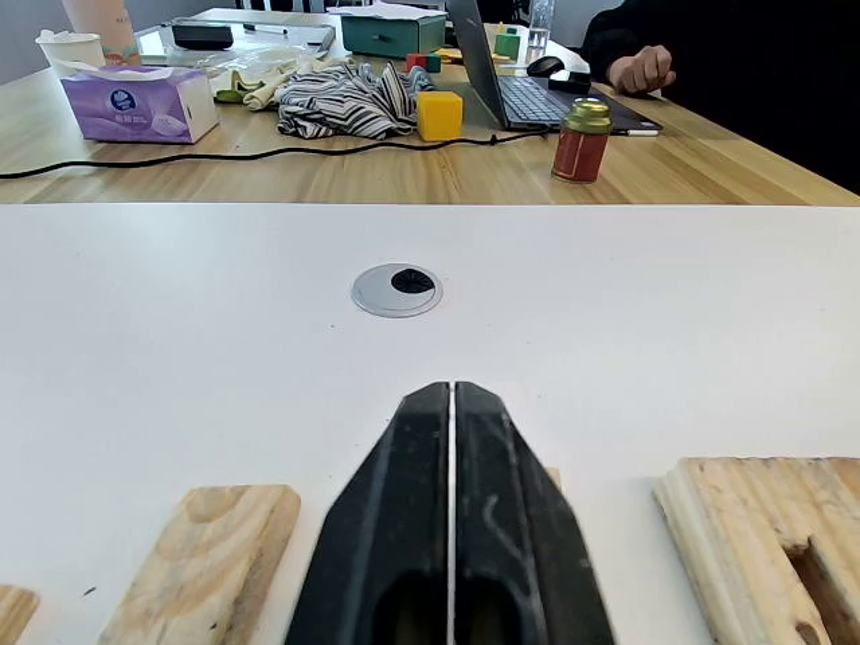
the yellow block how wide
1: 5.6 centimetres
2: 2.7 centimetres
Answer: 1: 5.6 centimetres
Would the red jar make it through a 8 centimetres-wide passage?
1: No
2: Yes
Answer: 2: Yes
